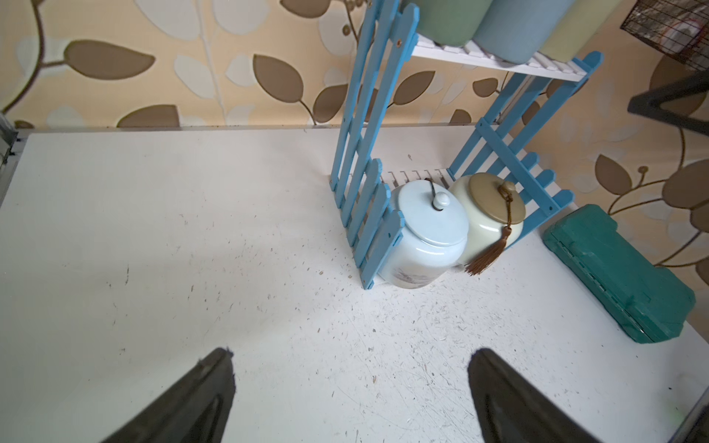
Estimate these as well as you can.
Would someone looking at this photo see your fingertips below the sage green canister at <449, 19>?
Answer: Yes.
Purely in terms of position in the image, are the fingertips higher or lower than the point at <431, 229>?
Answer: In the image, the fingertips appear lower than the point at <431, 229>.
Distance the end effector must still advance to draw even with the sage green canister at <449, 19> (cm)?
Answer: Roughly 20.4 centimetres ahead of the tips.
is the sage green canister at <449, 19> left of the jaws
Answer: no
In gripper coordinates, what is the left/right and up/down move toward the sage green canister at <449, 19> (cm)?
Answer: Go 8.3 centimetres to the right and 13.7 centimetres up.
